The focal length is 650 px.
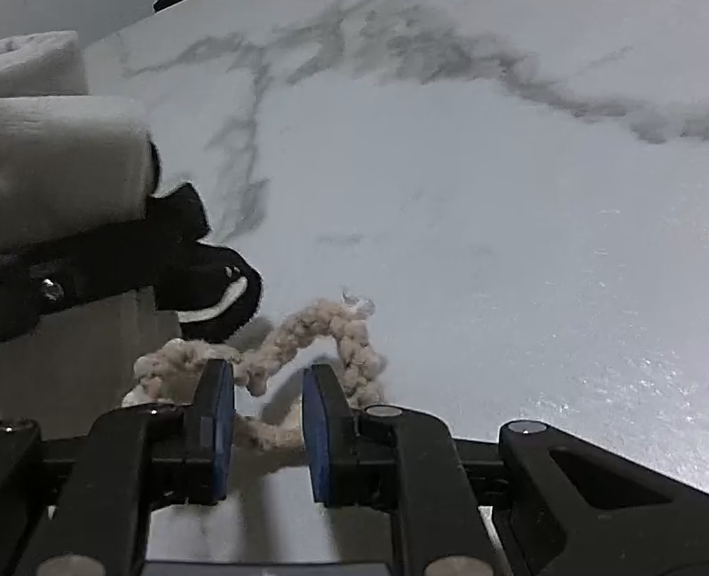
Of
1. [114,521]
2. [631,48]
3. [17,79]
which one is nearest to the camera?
[114,521]

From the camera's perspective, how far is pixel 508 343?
0.166 metres

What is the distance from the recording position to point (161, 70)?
45.1cm

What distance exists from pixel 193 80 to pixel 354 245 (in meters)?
0.243

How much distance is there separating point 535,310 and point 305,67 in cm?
21.5

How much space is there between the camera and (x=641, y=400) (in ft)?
0.451

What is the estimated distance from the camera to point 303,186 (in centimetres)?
25.9

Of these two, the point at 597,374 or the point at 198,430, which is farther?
the point at 597,374

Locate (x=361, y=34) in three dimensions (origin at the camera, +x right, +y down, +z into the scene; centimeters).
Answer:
(0.6, -13.0, 32.4)

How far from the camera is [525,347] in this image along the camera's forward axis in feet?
0.532

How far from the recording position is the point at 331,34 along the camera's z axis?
346mm

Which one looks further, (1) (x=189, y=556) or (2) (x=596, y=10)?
(2) (x=596, y=10)

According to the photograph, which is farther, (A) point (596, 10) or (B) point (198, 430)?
(A) point (596, 10)

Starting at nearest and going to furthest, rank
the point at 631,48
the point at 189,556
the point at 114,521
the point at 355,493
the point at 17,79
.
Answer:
1. the point at 114,521
2. the point at 355,493
3. the point at 17,79
4. the point at 189,556
5. the point at 631,48

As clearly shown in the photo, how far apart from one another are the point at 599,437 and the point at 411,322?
67 mm

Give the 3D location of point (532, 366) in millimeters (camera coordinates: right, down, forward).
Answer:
(44, 20, 157)

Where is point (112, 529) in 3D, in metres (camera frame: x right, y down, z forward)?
(-0.025, 0.026, 0.063)

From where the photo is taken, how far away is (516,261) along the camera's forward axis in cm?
18.1

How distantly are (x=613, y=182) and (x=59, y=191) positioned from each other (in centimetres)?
15.2

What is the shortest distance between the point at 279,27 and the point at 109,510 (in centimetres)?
37.6

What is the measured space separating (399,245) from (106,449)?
0.142 m

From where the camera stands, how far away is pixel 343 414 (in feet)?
0.351

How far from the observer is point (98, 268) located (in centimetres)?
16.1
